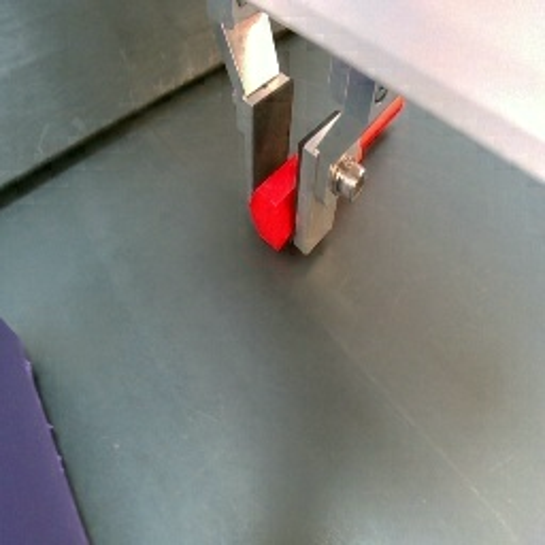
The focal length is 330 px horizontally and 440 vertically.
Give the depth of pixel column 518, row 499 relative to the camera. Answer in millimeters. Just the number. 100
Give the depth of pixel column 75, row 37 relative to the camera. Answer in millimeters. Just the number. 178
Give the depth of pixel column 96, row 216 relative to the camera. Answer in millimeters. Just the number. 165
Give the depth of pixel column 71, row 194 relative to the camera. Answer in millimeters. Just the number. 173
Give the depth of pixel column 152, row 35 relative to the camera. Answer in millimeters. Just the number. 196
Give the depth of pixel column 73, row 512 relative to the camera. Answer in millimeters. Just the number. 95
